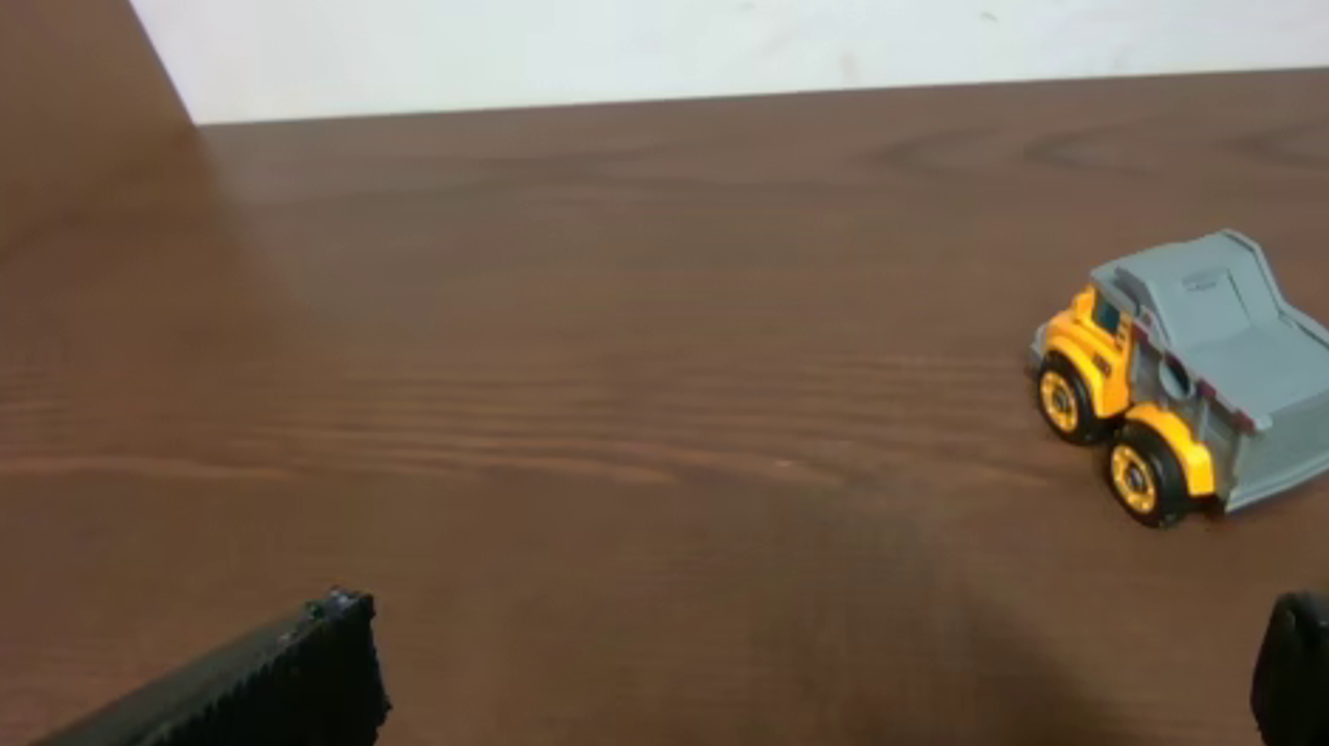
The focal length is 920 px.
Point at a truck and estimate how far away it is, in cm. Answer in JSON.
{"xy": [1197, 377], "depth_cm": 26.6}
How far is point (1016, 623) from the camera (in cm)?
27.5
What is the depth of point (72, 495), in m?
0.363
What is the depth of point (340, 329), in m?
0.441
